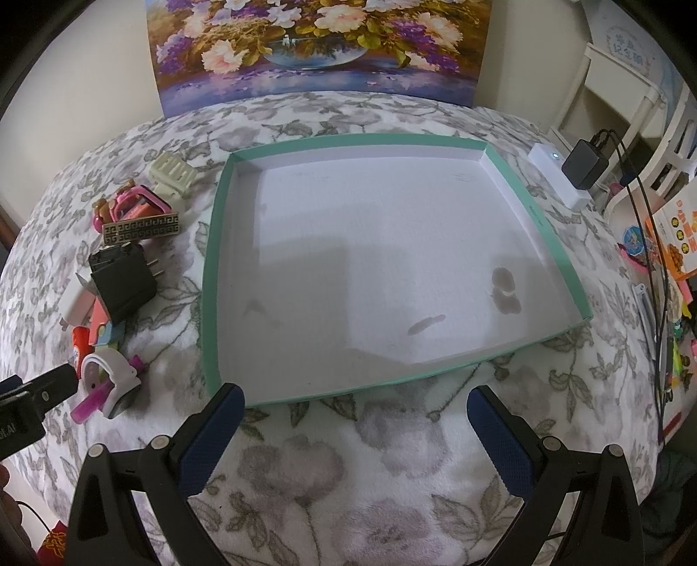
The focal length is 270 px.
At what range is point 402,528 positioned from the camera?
0.410ft

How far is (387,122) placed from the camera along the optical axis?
29.2 cm

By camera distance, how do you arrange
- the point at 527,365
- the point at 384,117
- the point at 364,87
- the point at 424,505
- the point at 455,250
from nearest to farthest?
the point at 424,505 → the point at 527,365 → the point at 455,250 → the point at 384,117 → the point at 364,87

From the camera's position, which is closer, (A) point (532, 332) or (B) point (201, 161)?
(A) point (532, 332)

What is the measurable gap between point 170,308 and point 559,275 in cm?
34.1

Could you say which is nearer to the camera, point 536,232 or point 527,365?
point 527,365

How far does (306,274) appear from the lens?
0.192m

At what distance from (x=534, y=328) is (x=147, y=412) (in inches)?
12.24

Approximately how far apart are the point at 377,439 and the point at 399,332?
72 millimetres

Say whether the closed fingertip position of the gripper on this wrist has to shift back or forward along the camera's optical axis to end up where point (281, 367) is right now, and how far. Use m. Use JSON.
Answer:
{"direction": "forward", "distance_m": 0.036}

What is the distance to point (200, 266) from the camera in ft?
0.639

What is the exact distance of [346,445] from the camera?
14.9 cm

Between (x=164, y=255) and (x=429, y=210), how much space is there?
0.807 ft

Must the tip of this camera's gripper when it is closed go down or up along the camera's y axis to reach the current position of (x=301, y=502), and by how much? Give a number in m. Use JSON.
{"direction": "down", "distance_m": 0.084}

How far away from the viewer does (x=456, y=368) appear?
0.160 m

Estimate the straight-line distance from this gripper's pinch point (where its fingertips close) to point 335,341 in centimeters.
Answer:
4.8

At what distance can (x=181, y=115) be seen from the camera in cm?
32.4

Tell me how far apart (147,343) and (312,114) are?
33.9cm

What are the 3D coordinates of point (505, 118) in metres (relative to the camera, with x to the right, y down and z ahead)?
(0.291, -0.362, 0.356)

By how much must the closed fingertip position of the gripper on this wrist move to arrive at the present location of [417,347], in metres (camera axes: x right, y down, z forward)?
(0.042, -0.009, 0.045)

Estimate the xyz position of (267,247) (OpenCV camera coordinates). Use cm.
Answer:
(-6.8, -4.7, 20.0)

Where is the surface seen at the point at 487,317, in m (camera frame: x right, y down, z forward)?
(0.102, 0.008, 0.185)

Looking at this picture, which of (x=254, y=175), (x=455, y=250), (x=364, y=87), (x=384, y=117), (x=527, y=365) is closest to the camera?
(x=527, y=365)

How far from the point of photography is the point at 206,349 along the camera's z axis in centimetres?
14.2

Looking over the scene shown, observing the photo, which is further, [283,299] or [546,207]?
[546,207]

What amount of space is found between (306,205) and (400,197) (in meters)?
0.085

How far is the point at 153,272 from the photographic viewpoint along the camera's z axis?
0.191 meters
